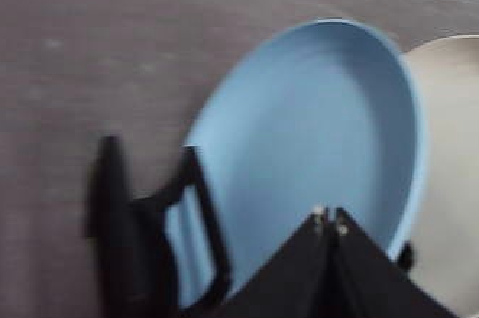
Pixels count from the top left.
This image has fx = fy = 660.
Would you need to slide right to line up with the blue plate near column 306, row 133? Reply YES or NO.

NO

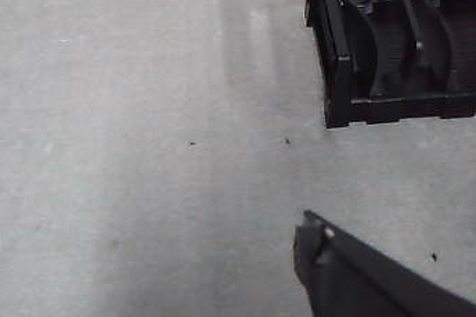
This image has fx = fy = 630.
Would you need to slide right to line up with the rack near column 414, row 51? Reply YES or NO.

YES

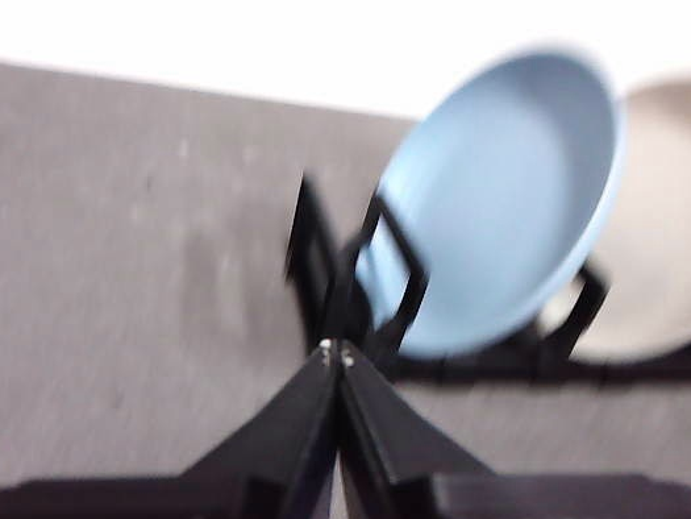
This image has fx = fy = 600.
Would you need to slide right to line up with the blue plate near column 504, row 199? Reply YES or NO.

YES

